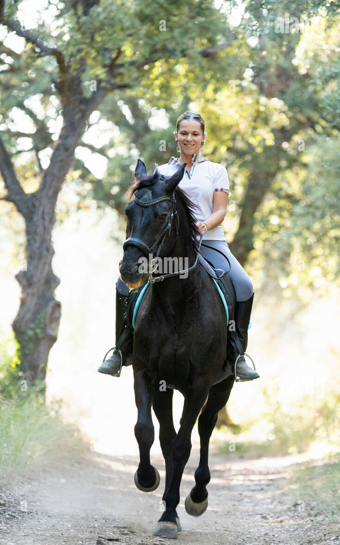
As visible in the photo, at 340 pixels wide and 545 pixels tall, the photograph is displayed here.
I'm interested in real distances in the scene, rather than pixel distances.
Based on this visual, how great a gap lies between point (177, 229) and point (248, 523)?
17.0 feet

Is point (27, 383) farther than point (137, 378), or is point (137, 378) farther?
point (27, 383)

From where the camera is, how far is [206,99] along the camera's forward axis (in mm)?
27145

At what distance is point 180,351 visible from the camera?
10.4 m

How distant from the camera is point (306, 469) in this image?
63.2 ft

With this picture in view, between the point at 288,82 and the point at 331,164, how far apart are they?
18.9 ft

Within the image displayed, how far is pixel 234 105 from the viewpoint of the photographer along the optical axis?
26.8m

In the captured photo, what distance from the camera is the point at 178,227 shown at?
10178 millimetres

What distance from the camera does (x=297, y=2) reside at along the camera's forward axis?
52.9 ft

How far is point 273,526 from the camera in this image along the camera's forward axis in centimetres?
1387

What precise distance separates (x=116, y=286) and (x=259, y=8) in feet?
20.9

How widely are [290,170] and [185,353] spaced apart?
20.9 m

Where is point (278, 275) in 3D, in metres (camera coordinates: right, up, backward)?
(2.98, -0.08, -34.86)

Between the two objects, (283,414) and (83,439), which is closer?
(83,439)

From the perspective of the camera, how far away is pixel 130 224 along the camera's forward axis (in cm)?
924

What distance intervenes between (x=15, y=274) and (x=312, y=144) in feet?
39.0

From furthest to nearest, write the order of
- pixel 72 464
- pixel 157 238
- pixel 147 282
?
pixel 72 464
pixel 147 282
pixel 157 238

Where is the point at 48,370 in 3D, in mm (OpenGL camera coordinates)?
(-1954, -1571, -20316)

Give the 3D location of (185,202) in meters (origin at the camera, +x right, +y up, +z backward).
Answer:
(0.13, 0.58, -10.52)

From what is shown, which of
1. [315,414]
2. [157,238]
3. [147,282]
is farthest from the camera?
[315,414]

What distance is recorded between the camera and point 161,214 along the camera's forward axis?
9396mm

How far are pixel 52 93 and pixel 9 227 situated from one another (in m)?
3.72

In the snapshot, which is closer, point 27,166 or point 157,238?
point 157,238
